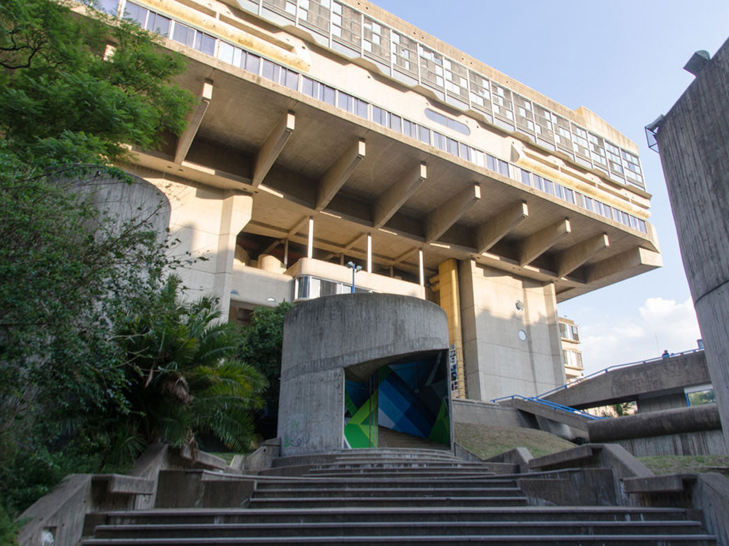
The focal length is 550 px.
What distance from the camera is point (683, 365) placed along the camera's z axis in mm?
20697

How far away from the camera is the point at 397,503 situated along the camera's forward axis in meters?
6.63

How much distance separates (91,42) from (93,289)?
390 inches

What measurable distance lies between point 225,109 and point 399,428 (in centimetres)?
1408

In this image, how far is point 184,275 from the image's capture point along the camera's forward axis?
2195 centimetres

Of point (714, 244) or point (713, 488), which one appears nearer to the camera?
point (713, 488)

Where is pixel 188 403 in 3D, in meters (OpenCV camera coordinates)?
(-2.59, 1.93, 8.16)

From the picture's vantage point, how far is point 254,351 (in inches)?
773

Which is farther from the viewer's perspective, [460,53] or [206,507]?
[460,53]

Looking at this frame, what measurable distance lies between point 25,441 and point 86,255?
194 centimetres

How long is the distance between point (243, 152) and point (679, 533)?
22.6 meters

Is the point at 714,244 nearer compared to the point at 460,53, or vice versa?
the point at 714,244

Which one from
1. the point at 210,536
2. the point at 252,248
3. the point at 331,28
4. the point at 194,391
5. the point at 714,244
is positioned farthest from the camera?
the point at 252,248

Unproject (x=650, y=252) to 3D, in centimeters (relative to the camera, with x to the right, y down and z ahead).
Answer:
(1719, -124, 3226)

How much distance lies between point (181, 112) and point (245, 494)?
9.80m

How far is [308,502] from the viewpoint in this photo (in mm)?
6643

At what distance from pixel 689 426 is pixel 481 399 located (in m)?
16.3

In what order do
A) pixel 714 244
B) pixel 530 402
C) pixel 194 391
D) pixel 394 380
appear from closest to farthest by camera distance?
1. pixel 714 244
2. pixel 194 391
3. pixel 394 380
4. pixel 530 402

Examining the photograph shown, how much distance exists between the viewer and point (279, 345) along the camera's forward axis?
1936cm

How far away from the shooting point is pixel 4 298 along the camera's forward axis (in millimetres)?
4920

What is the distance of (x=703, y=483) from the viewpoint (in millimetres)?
5497

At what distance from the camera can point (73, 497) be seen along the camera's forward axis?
16.7 ft

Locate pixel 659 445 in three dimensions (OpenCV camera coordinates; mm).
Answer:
(7067, 4128, 12852)
